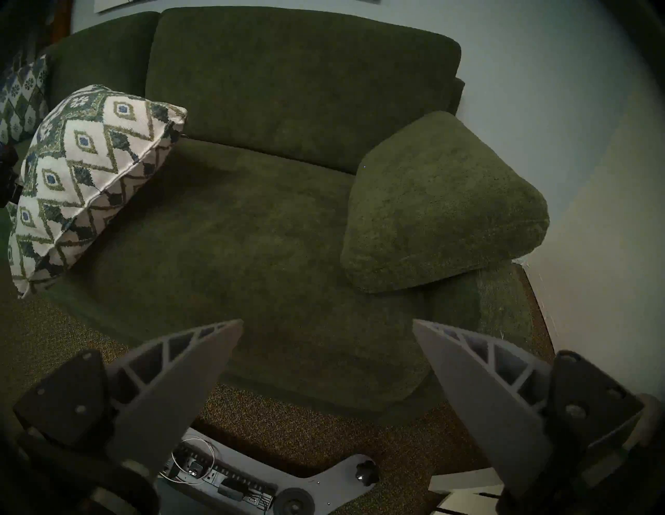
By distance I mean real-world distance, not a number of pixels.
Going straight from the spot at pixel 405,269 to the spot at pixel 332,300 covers 13.3 centimetres.
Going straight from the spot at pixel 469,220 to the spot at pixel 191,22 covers 98.3 centimetres.
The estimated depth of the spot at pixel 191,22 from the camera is 63.2 centimetres.
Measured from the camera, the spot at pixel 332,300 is 41.3 centimetres away.
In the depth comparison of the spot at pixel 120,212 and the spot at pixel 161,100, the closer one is the spot at pixel 120,212.
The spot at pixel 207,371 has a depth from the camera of 8.4 centimetres.
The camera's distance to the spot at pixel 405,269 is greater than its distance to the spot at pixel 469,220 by 4.7 centimetres.
